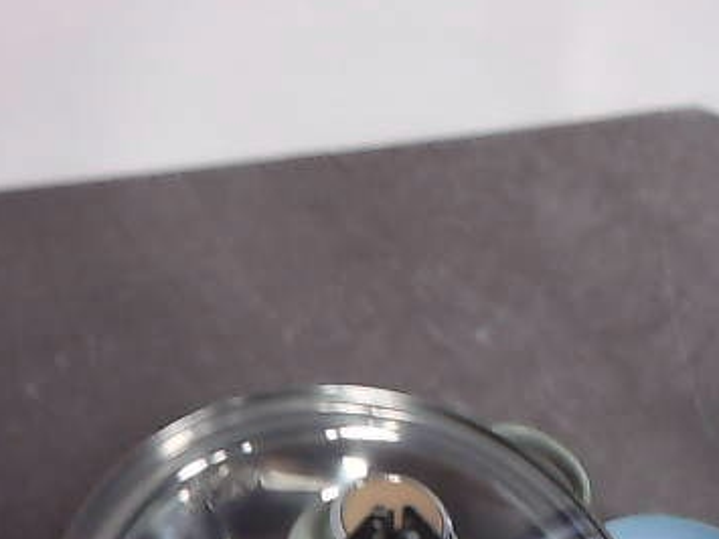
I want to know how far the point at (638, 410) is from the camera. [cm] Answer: 70.1cm
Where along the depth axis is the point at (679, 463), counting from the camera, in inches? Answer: 26.0in
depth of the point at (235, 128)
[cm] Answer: 85.4cm
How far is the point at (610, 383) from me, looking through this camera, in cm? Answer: 72.0cm
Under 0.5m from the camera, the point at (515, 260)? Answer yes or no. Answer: no
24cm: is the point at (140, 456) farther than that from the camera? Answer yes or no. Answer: yes
